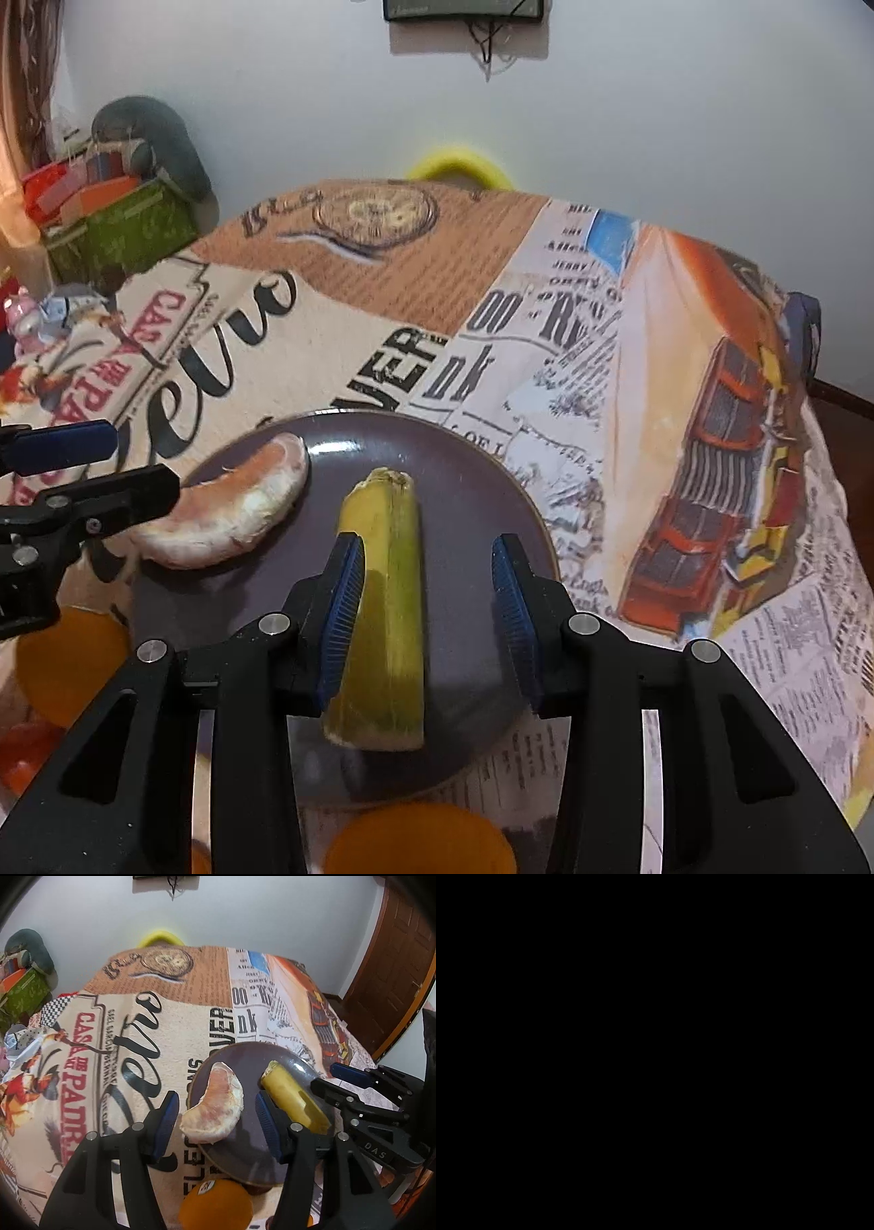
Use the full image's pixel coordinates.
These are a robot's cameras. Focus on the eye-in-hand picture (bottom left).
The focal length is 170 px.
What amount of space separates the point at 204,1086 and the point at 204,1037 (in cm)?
9.4

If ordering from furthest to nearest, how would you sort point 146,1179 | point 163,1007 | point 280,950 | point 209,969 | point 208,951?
point 280,950 → point 208,951 → point 209,969 → point 163,1007 → point 146,1179

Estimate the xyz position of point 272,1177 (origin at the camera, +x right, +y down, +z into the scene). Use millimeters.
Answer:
(54, 126, 127)

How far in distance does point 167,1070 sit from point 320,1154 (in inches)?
7.43

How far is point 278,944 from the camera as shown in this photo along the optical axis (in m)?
1.084

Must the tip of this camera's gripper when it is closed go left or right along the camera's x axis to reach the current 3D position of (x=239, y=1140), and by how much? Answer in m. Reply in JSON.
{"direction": "right", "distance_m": 0.023}

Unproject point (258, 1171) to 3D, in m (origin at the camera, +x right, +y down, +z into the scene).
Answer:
(0.040, 0.120, 0.133)

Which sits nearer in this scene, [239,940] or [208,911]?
[208,911]

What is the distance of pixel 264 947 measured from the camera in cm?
109.4

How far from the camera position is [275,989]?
1.154ft

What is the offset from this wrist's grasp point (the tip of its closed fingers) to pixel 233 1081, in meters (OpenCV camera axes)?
(0.017, -0.001, 0.058)

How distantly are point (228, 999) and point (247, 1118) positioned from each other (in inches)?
9.08

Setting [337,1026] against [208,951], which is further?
[208,951]

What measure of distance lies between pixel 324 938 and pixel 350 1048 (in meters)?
1.461

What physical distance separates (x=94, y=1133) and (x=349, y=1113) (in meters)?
0.169

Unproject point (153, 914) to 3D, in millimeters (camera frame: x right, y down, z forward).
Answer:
(-403, -856, 726)

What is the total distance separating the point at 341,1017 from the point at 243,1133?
2.008 metres

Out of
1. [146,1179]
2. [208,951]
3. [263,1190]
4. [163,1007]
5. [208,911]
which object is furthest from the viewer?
[208,911]

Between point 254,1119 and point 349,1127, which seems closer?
point 349,1127

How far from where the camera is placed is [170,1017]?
0.261 meters

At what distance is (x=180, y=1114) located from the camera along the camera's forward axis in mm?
174

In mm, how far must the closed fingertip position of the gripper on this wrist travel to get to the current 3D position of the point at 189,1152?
77

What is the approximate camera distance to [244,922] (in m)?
0.908

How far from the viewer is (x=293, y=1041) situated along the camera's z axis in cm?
27.2

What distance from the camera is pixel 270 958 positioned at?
42.5cm

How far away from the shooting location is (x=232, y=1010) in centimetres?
30.3

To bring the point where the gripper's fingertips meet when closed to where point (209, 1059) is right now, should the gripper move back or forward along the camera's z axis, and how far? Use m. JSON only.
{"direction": "forward", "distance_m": 0.079}
